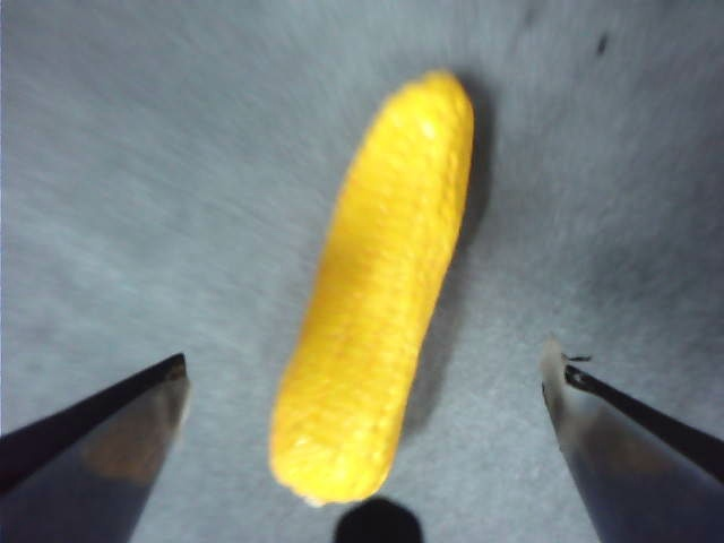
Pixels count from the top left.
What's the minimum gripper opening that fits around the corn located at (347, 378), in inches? 1.5 in
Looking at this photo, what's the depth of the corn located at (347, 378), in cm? 14.6 cm
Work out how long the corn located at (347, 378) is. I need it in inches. 5.3 in
